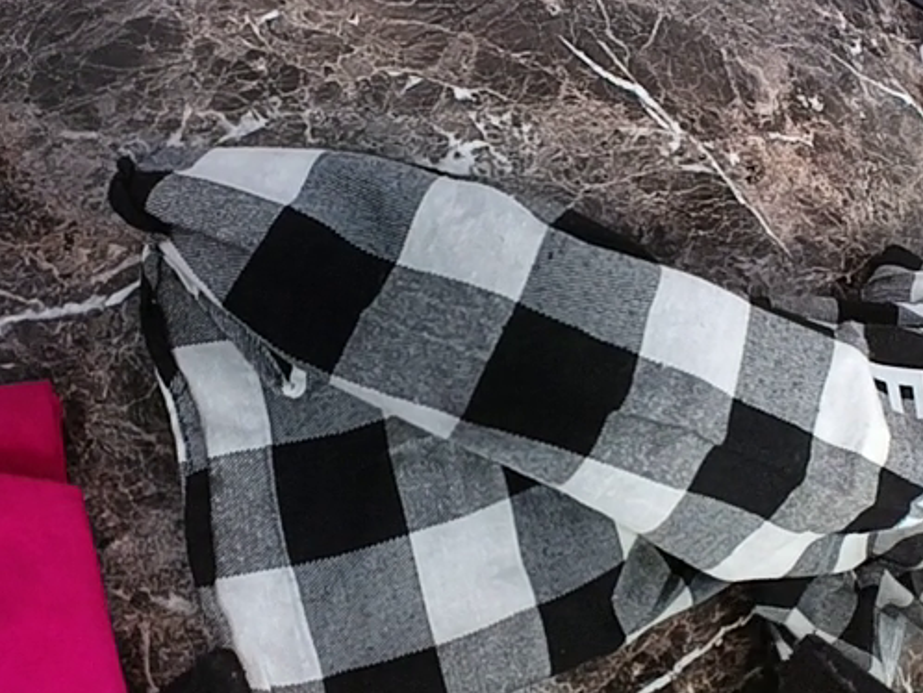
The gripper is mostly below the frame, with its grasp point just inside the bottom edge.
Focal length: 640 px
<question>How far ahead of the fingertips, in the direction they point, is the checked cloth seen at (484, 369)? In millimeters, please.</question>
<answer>107 mm</answer>
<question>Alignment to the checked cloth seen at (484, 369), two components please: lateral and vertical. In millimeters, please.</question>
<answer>9 mm left, 5 mm up</answer>
